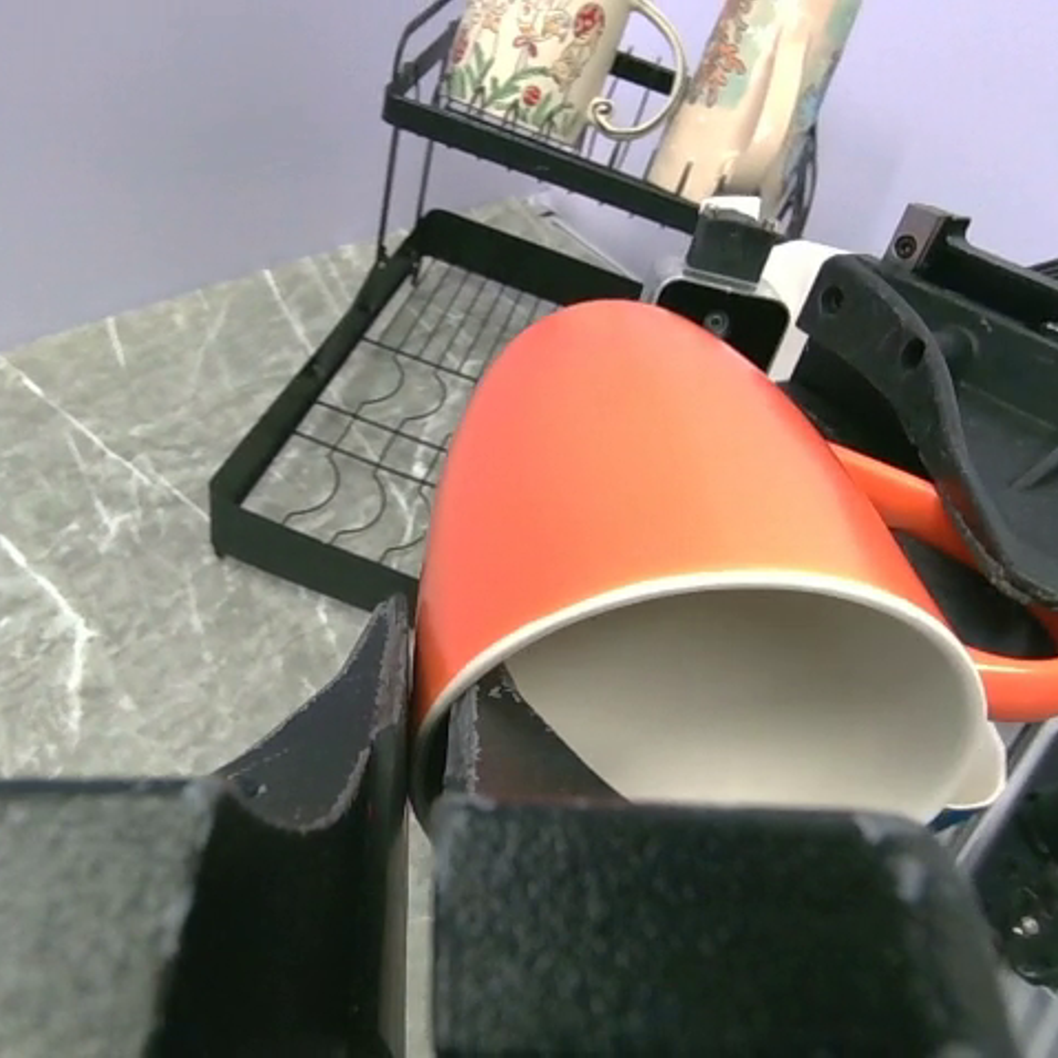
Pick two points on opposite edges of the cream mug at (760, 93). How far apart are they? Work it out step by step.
Real size: about 7.8 cm
Endpoints: (700, 66), (814, 118)
Size in pixels = sqrt((814 - 700)^2 + (118 - 66)^2) = 125 px
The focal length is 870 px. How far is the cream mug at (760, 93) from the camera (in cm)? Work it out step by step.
Depth = focal length * real size / size in pixels = 870 * 7.8 / 125 = 54.3 cm
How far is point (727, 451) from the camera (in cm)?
12.1
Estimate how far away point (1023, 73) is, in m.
0.637
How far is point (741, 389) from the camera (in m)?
0.141
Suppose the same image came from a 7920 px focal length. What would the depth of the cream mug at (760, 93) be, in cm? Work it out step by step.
Depth = focal length * real size / size in pixels = 7920 * 7.8 / 125 = 494.2 cm
